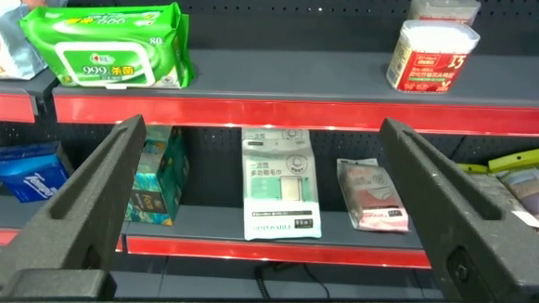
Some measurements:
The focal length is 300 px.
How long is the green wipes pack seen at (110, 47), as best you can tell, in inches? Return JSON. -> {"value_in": 7.3}
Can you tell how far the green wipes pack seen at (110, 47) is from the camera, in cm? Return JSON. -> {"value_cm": 37.3}
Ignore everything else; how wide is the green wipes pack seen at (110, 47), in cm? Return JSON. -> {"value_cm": 10.6}
